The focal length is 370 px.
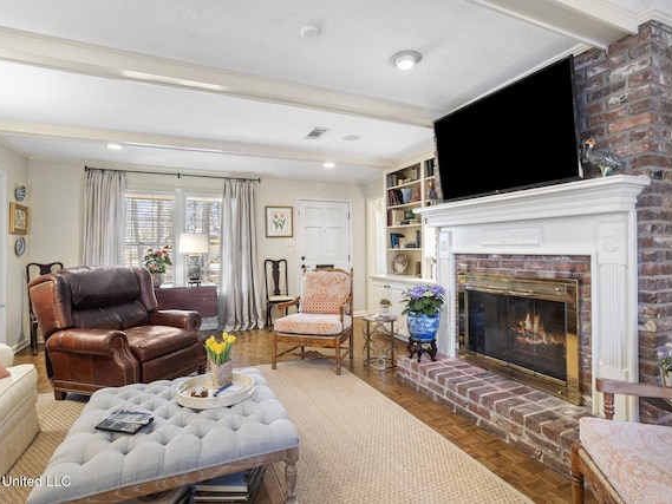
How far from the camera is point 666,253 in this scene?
1930 mm

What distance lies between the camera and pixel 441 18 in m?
1.96

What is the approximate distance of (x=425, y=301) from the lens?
3.11m

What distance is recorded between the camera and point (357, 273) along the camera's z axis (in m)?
6.44

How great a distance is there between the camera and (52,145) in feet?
13.5

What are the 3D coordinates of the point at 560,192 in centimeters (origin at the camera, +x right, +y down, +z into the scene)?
(135, -36, 217)

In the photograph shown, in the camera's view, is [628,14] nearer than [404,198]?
Yes

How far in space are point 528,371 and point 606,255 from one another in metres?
0.99

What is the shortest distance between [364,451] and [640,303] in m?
1.72

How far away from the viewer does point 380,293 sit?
4.83m

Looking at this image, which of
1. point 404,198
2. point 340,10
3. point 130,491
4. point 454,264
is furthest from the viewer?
point 404,198

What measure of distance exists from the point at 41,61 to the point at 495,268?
3.29 m

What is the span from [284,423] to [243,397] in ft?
1.06

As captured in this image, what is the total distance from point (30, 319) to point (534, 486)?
17.5ft

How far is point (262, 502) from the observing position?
1637mm

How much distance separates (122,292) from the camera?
3400 millimetres

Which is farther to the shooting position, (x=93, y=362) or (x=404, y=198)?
(x=404, y=198)

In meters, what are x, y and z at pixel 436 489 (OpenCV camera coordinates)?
(0.48, 1.12, 1.72)

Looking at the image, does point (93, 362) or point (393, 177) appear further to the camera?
point (393, 177)

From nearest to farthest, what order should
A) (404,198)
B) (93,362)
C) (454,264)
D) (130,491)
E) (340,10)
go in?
(130,491), (340,10), (93,362), (454,264), (404,198)

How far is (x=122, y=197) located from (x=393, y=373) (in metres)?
4.16

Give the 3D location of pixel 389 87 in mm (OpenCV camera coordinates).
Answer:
(410, -1257, 2795)

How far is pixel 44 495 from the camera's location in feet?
3.96
